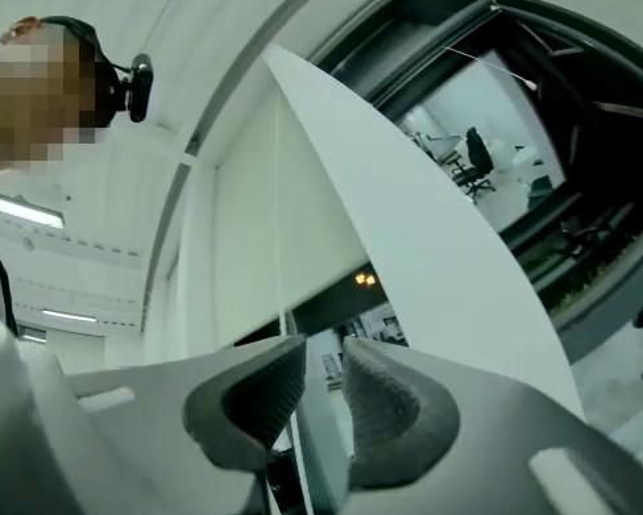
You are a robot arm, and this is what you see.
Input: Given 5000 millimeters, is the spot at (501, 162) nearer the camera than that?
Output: yes
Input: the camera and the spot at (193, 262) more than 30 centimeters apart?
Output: yes
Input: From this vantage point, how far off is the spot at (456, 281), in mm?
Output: 109 millimeters
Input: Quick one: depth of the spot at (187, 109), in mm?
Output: 986 millimeters
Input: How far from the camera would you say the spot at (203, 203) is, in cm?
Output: 97.8 centimeters
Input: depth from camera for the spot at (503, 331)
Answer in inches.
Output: 3.6 inches
